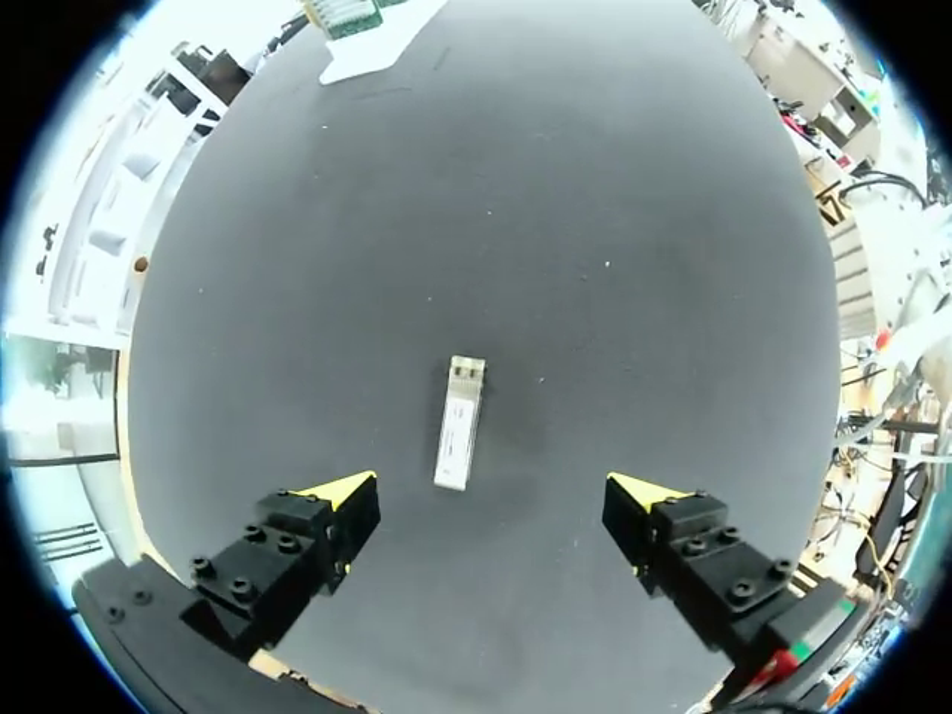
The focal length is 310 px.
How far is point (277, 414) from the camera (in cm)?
14.2
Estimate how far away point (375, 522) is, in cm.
10.0
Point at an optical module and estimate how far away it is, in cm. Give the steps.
Location: (460, 424)
Edges: (441, 420), (477, 425)
Size in the image = sqrt((477 - 441)^2 + (425 - 420)^2) = 36 px
Physical size ≈ 1.5 cm
Distance = focal length * physical size / size in the image = 310 * 1.5 / 36 = 12.9 cm
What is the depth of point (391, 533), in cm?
13.1
